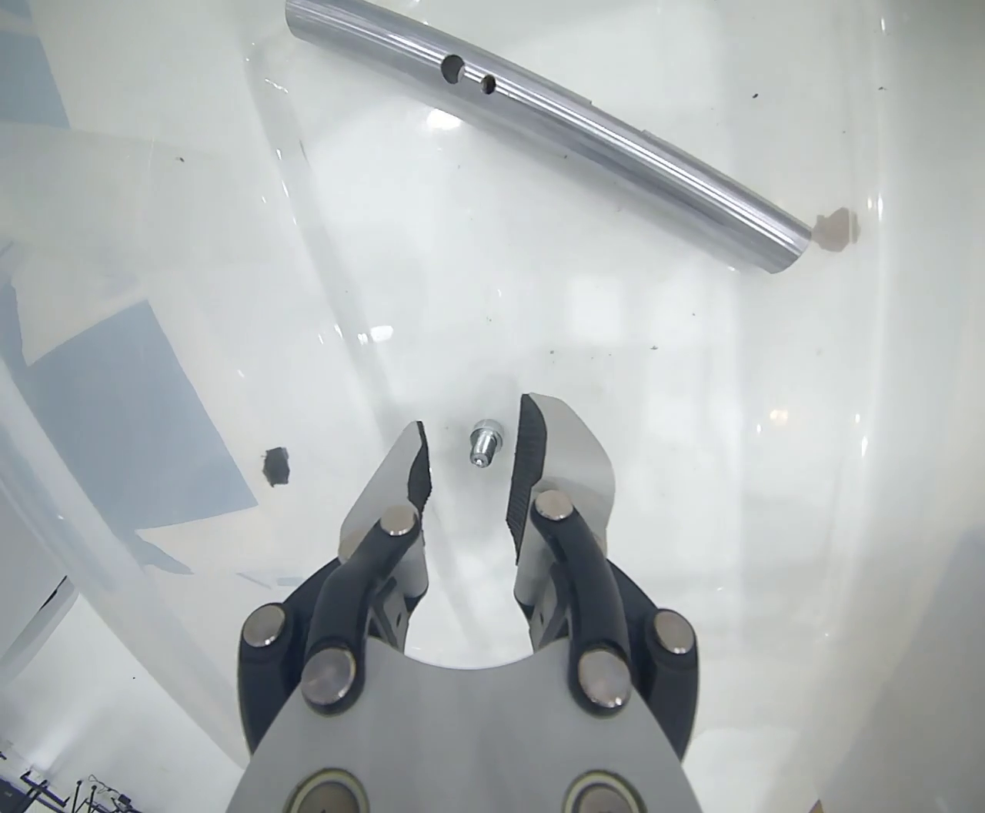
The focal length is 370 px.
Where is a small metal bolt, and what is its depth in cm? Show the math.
Location: (485, 443)
Edges: (484, 467), (487, 420)
Size in pixels = √((487 − 484)² + (467 − 420)²) = 47 px
Physical size ≈ 1.8 cm
Distance from the camera = focal length × physical size ÷ size in pixels = 370 × 1.8 ÷ 47 = 14.2 cm
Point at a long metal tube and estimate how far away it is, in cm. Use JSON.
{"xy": [555, 132], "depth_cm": 9.6}
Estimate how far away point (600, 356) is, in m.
0.13
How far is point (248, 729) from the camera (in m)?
0.06
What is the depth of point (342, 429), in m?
0.16
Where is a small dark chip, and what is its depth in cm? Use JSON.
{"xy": [275, 467], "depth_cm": 17.4}
